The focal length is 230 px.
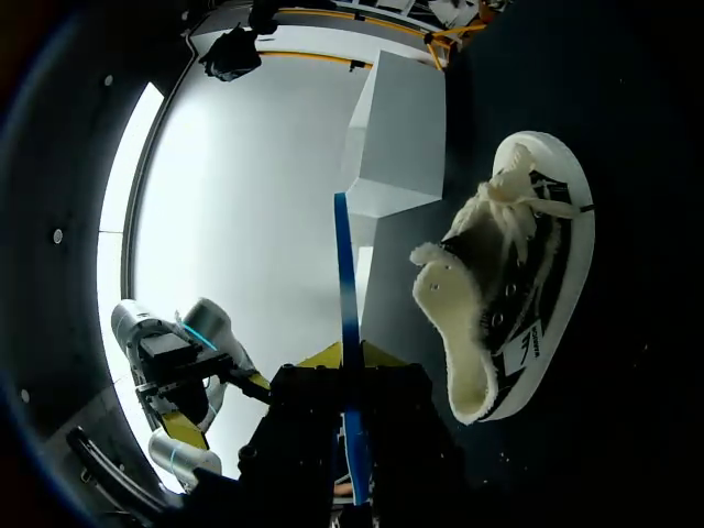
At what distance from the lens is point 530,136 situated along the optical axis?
4.52 inches

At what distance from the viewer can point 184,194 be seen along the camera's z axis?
53.84 inches

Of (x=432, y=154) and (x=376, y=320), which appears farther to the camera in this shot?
(x=376, y=320)

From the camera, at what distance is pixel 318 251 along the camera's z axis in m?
1.57

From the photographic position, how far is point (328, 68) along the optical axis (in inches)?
53.71

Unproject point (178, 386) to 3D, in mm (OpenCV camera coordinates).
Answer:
(-183, 132, 165)

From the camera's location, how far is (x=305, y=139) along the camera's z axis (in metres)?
1.45

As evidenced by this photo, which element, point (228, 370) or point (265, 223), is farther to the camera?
point (265, 223)

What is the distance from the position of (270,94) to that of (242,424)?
2.75 metres

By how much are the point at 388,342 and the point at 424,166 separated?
1.202 ft

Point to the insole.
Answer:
[345,286]

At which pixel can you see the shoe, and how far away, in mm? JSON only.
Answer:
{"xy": [517, 275], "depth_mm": 109}

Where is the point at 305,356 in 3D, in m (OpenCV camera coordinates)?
(-0.362, 0.721, 1.628)

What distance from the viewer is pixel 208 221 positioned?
1423 millimetres

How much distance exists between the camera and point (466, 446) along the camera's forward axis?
180 millimetres

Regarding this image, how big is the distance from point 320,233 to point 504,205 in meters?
1.48

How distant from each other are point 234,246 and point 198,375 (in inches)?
57.26

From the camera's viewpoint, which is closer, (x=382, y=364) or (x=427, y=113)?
(x=382, y=364)

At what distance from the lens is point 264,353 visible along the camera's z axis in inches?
61.78
